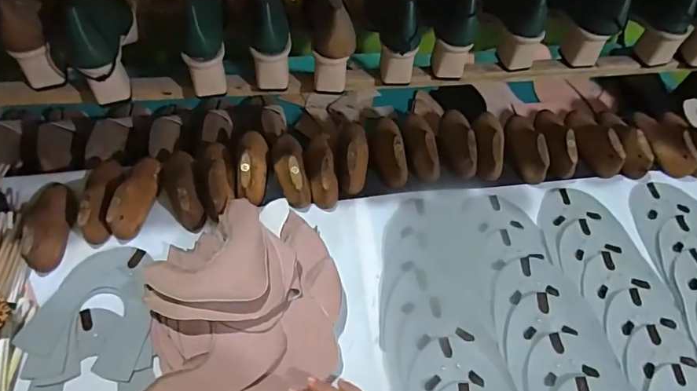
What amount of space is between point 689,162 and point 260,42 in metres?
0.702

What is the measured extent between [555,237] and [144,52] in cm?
88.7

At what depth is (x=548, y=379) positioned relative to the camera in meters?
0.566

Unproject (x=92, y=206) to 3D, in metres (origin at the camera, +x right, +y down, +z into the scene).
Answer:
(-0.357, 0.015, 0.613)

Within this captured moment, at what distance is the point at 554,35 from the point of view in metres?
0.777

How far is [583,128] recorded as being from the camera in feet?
2.481

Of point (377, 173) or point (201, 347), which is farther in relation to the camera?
point (377, 173)

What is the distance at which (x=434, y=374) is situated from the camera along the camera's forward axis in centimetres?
56.0

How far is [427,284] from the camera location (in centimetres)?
62.5

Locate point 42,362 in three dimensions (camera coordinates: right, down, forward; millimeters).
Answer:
(-379, 207, 545)

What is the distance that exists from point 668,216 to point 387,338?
49.6 cm

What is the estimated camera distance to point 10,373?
532mm

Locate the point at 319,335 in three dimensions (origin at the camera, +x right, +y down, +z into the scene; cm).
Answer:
(-3.6, 17.2, 54.3)

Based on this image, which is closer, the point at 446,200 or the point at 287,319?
the point at 287,319

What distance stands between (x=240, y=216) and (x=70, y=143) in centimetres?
43.2

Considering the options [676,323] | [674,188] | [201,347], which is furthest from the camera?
[674,188]

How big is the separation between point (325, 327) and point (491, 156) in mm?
376

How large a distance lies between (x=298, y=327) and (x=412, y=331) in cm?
15.5

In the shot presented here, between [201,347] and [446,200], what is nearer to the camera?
[201,347]

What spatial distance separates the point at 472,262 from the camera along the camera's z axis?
0.639m

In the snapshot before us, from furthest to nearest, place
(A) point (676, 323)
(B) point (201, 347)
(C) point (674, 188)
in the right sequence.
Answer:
(C) point (674, 188)
(A) point (676, 323)
(B) point (201, 347)

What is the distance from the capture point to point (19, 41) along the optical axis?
0.578 m

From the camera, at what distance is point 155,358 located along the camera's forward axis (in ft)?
1.812
